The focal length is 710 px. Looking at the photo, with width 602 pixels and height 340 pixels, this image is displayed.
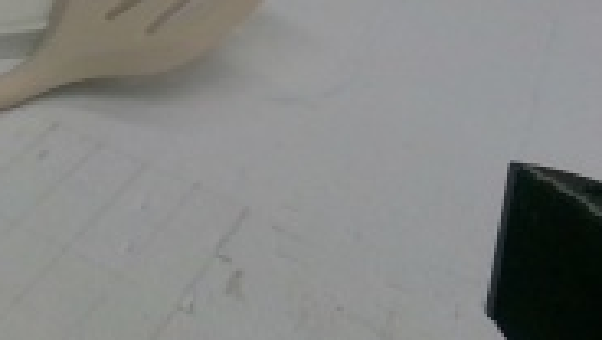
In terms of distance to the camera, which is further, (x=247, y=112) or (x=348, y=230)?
(x=247, y=112)

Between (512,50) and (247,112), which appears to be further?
(512,50)

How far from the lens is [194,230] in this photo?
0.734 ft

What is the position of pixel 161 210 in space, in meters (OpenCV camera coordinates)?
(-0.045, 0.013, 0.227)

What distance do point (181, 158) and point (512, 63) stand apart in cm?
16.7

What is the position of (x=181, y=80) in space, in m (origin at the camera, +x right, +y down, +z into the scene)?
(-0.048, -0.036, 0.285)

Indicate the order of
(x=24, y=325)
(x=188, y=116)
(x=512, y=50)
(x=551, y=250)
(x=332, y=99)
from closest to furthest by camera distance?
(x=551, y=250), (x=24, y=325), (x=188, y=116), (x=332, y=99), (x=512, y=50)

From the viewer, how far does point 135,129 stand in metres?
0.26

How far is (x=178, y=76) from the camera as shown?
28.5 cm

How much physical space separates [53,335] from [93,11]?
0.460ft

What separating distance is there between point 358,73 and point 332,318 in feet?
0.44

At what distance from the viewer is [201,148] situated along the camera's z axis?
25.4 centimetres

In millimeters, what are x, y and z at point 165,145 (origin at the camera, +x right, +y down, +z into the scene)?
(-49, -9, 252)

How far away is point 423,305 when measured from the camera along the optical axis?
0.22 m

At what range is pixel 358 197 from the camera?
251 mm

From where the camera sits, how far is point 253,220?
23.2 cm

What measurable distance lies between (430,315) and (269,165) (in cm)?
7.5

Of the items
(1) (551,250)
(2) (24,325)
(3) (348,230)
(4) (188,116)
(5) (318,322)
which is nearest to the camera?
(1) (551,250)

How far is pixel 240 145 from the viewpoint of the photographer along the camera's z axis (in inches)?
10.24

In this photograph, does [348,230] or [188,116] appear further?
[188,116]

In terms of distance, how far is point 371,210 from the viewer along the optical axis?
0.25 meters

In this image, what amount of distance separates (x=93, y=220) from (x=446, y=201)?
120mm

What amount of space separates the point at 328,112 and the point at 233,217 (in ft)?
0.24
